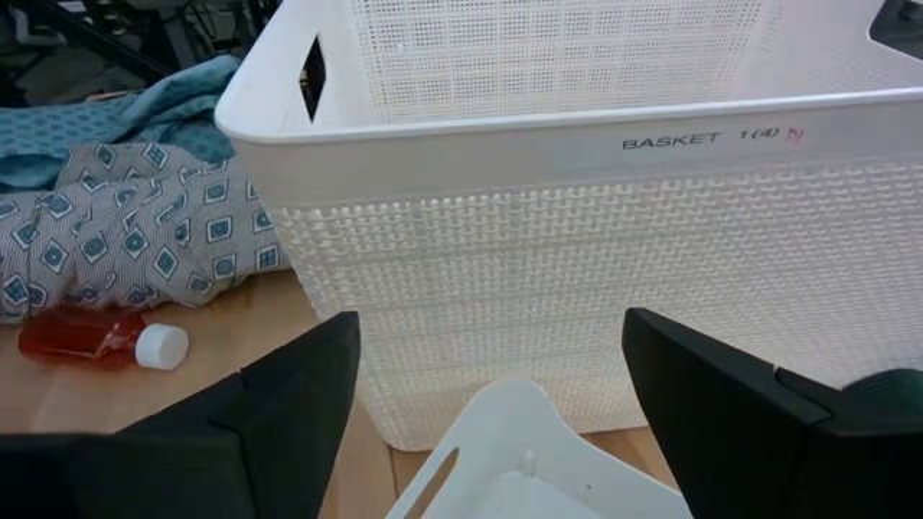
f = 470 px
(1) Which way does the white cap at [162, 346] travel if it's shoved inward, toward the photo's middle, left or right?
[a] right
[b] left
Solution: [a]
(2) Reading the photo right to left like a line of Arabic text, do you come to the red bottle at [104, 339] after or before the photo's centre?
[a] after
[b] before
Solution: [a]
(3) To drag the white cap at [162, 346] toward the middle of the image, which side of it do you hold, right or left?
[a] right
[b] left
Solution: [a]
